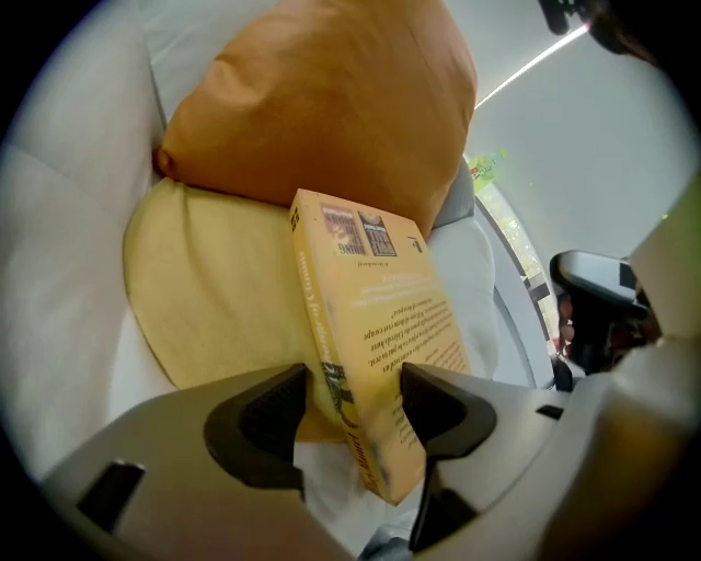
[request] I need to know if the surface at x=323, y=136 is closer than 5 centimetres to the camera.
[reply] no
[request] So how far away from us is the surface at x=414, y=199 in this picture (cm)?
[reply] 20.3 centimetres
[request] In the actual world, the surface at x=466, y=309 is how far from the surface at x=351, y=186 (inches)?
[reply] 11.3 inches
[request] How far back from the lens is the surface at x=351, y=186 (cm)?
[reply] 15.2 centimetres
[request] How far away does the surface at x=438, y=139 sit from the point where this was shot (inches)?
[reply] 6.3 inches
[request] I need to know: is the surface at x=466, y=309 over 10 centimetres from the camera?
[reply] yes
